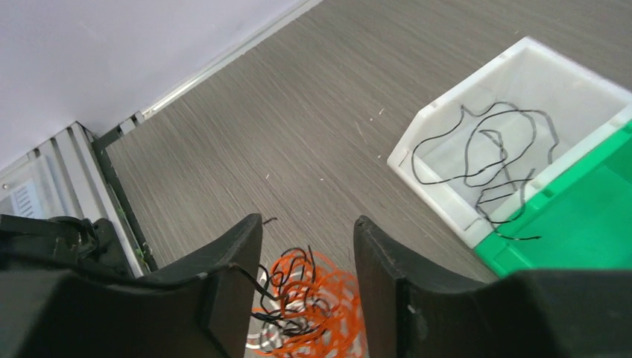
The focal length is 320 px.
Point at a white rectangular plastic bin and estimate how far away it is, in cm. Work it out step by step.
Location: (573, 106)
Opposite edges: (423, 198), (583, 67)
Apparent size = √((583 - 423)² + (198 - 67)²) = 207 px
Physical size ≈ 18.9 cm
Depth = focal length × physical size / apparent size = 320 × 18.9 / 207 = 29.2 cm
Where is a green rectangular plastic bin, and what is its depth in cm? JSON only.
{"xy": [577, 212], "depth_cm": 30.9}
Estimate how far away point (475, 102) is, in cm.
34.6
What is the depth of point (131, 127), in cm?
51.6
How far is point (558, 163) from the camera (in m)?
0.261
